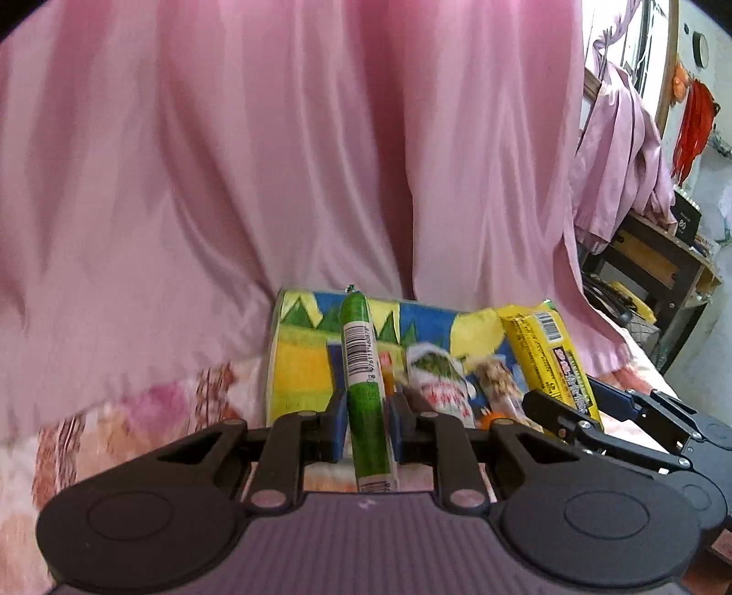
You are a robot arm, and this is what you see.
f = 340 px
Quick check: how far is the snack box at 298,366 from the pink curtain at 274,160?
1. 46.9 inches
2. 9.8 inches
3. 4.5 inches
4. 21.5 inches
2.
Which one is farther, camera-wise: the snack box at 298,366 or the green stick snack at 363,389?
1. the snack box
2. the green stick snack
1.
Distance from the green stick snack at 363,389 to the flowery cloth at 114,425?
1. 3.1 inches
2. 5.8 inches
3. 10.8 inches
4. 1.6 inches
3.
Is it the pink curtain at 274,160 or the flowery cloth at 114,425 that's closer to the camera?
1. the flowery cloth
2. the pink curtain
1.
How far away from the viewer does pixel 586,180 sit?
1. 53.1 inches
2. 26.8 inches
2.
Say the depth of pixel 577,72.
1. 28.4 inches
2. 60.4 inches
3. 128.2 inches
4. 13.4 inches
4.
